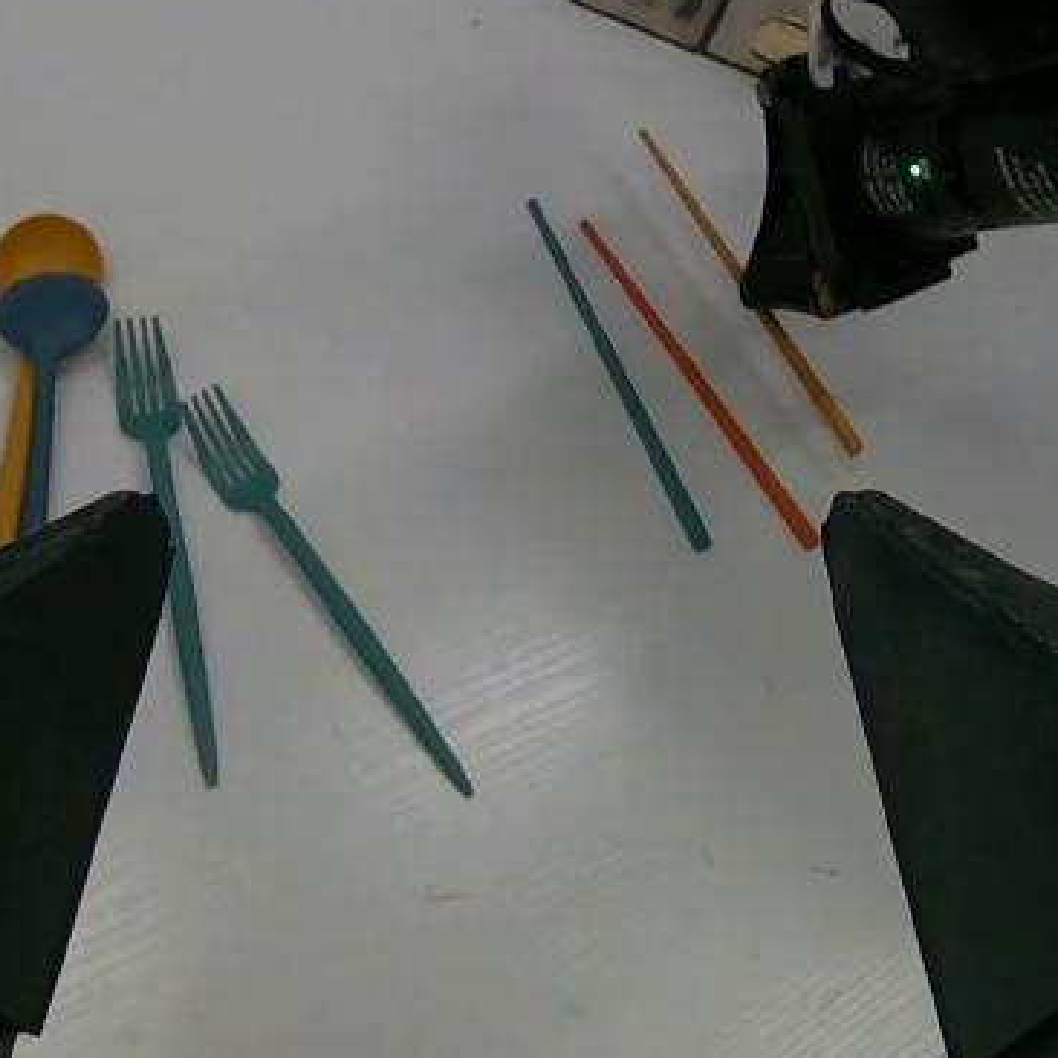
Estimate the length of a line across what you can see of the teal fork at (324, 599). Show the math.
Real size ≈ 16.1 cm
Endpoints: (191, 399), (425, 750)
Apparent size = √((425 − 191)² + (750 − 399)²) = 422 px
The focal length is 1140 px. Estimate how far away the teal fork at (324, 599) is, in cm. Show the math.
Distance from the camera = focal length × real size / apparent size = 1140 × 16.1 / 422 = 43.5 cm
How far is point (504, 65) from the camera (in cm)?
59.1
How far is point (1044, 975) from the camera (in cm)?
8.9
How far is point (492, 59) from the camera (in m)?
0.590
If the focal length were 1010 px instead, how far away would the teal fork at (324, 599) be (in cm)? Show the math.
Distance from the camera = focal length × real size / apparent size = 1010 × 16.1 / 422 = 38.5 cm
